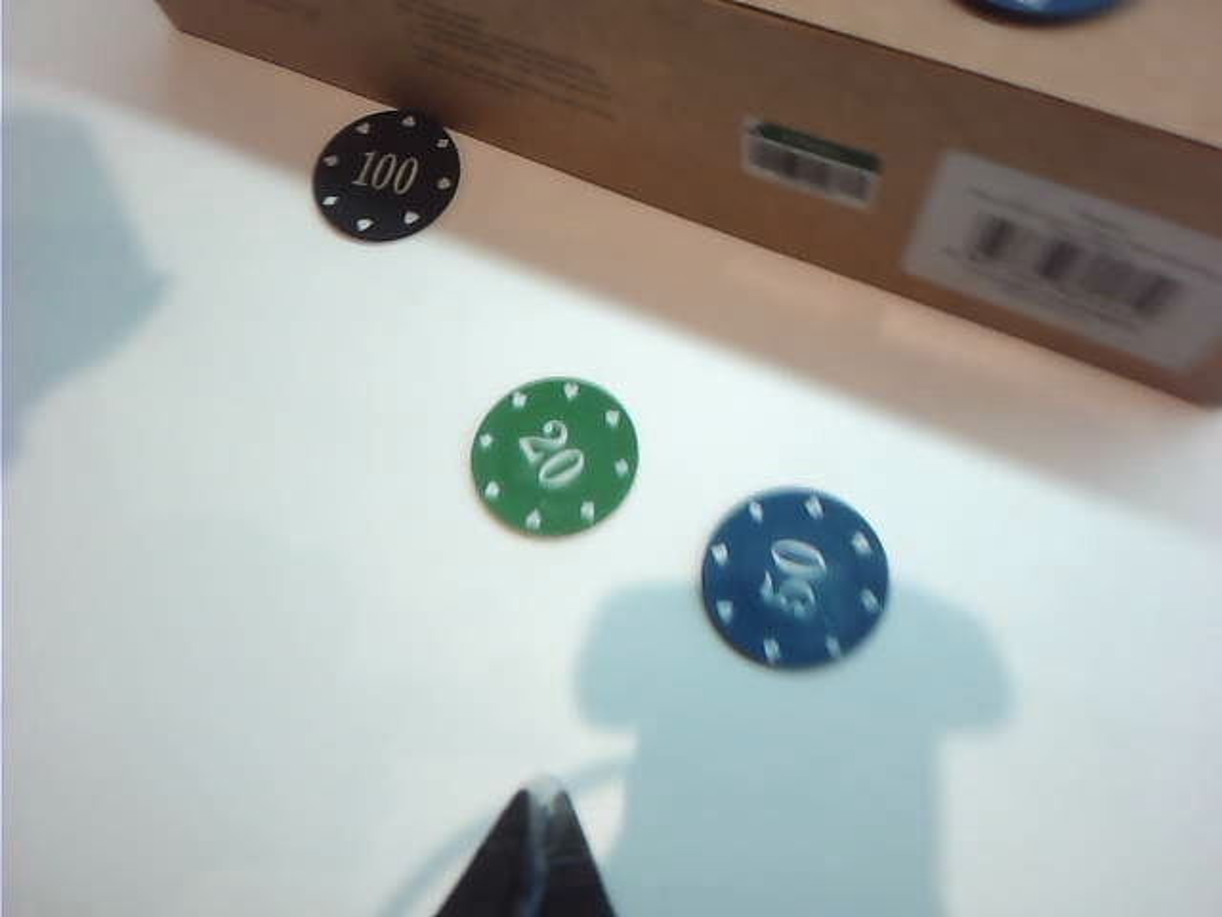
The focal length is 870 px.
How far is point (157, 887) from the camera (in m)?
0.179
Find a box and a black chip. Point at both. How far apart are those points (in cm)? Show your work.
Box: at (1007, 172), depth ≈ 15.2 cm
Black chip: at (388, 170), depth ≈ 22.5 cm
Difference in the image plane ≈ 13.0 cm
Depth difference = 22.5 - 15.2 = 7.3 cm
Straight-line distance = sqrt(difference in the image plane^2 + depth difference^2) = sqrt(13.0^2 + 7.3^2) = 14.9 cm
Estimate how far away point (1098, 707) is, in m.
0.168
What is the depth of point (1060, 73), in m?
0.135
